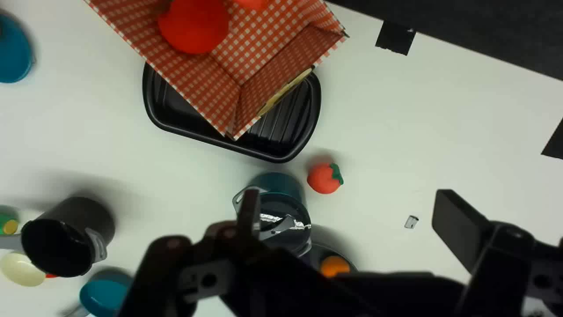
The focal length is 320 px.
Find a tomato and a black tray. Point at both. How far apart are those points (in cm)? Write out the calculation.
Tomato: at (325, 178), depth ≈ 50.6 cm
Black tray: at (151, 105), depth ≈ 48.0 cm
Offset across the image ≈ 28.3 cm
Depth offset = 50.6 − 48.0 = 2.6 cm
Total distance = √(offset across the image² + depth offset²) = √(28.3² + 2.6²) = 28.4 cm
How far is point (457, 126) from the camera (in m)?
0.513
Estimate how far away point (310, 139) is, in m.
0.527
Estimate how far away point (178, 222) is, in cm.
59.7
